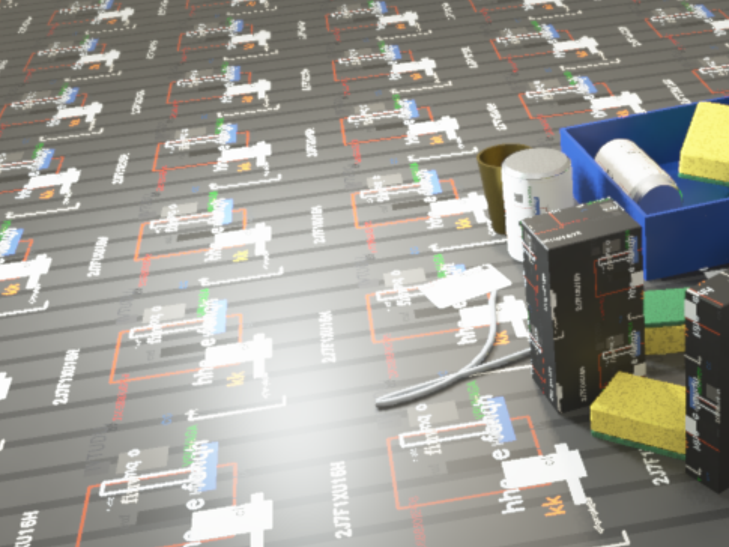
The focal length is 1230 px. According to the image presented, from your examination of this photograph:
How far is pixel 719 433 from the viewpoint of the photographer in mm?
931

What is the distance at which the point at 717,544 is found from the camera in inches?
35.90

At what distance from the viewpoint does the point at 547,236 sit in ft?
3.353

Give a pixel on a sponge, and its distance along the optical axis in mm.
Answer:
[719,145], 1334 mm

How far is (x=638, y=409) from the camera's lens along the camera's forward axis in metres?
1.020

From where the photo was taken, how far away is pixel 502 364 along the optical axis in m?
1.162

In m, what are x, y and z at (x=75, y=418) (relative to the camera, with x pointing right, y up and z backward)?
(-0.270, -0.136, -1.185)

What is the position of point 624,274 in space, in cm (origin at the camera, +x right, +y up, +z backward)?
(22.2, -0.1, -103.4)

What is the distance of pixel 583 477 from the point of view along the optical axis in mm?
1003

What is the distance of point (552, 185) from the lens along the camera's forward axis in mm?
1274

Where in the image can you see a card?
[465,286]

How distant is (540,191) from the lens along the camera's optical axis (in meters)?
1.275
